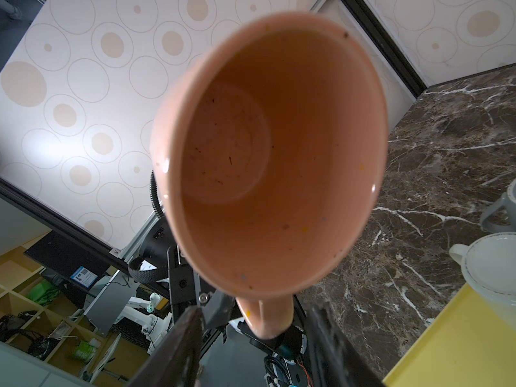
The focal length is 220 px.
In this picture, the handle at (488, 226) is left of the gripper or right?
right
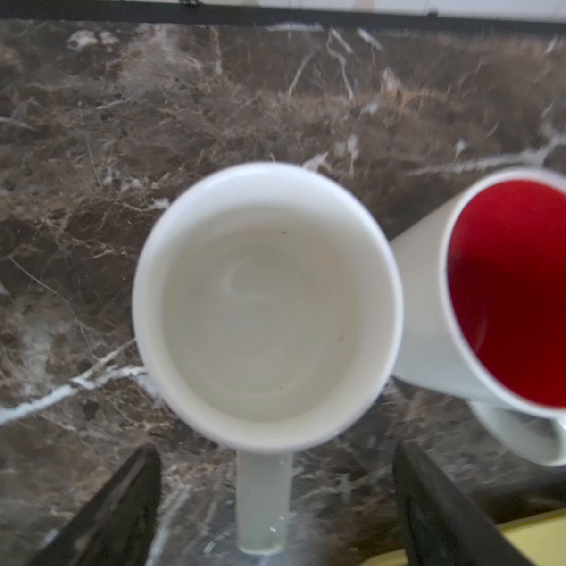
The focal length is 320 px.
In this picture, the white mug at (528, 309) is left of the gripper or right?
right
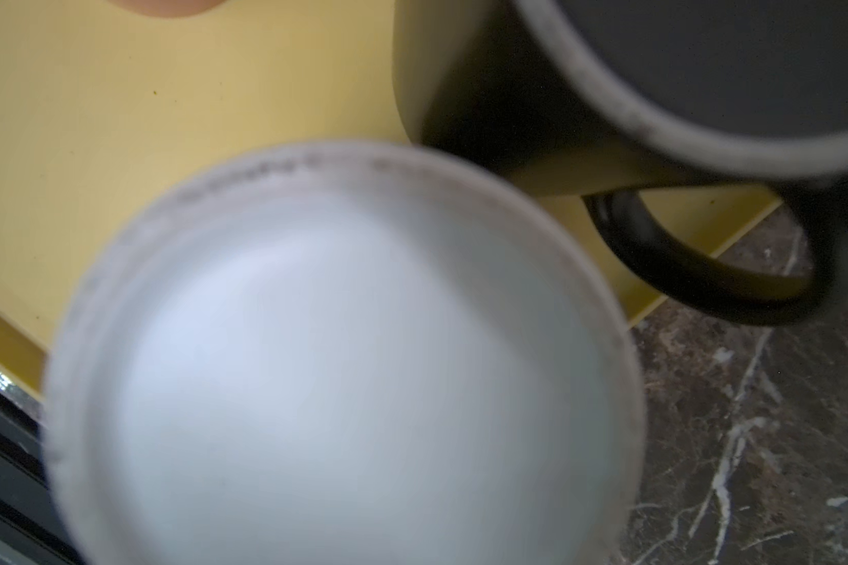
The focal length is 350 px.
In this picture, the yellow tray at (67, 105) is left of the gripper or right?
left
